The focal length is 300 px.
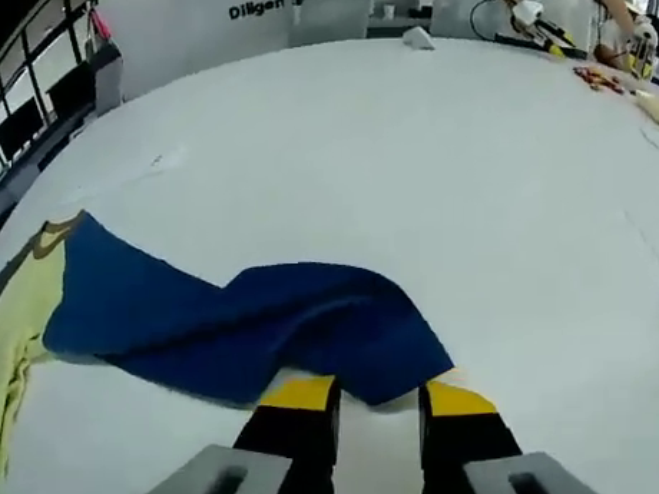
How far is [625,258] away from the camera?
0.138 metres

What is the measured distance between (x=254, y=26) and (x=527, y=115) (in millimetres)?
2406

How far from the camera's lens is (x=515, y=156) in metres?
0.231

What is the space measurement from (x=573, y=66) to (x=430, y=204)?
2.610 feet

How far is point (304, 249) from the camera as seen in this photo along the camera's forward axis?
0.637 ft

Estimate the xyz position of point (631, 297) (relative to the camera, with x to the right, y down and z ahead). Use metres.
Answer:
(0.191, 0.034, 0.119)

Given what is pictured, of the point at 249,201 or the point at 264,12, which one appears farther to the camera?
the point at 264,12

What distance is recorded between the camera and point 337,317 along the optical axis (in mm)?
138

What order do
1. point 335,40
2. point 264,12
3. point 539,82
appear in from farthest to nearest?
1. point 264,12
2. point 335,40
3. point 539,82

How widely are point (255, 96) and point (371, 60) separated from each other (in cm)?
23.9

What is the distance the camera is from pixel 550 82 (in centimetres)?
38.7

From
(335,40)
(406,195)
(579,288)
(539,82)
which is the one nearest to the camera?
(579,288)

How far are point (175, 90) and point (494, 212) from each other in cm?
79.1

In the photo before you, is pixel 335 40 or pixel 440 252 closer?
pixel 440 252

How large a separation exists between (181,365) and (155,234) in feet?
0.448

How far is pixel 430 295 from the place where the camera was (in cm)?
15.6

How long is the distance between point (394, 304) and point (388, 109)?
268mm

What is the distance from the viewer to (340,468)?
106mm

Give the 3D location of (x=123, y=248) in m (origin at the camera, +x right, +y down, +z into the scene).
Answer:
(-0.189, 0.002, 0.230)

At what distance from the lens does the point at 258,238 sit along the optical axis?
0.208m

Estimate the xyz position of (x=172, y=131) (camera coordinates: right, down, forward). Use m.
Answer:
(-0.253, -0.178, 0.407)

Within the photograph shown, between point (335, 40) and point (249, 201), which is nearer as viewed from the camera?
point (249, 201)

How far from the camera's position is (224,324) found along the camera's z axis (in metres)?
0.150
